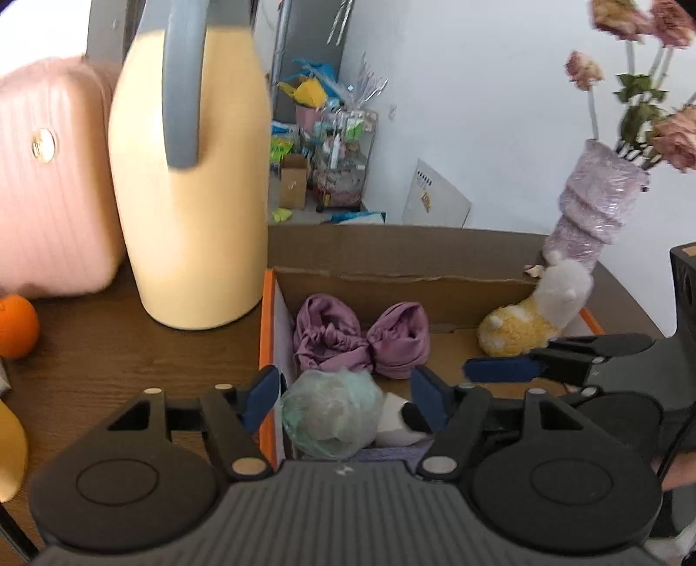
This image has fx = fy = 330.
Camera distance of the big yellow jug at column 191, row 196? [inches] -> 7.8 inches.
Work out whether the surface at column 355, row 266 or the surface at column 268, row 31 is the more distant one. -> The surface at column 268, row 31.
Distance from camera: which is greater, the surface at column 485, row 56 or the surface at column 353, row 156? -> The surface at column 353, row 156.
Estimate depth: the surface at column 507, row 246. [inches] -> 20.3 inches.
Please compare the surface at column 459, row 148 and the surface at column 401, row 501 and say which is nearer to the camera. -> The surface at column 401, row 501.
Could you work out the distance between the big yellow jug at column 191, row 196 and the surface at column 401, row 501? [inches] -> 8.4 inches.
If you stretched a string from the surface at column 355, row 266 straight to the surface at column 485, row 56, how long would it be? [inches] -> 41.1 inches.
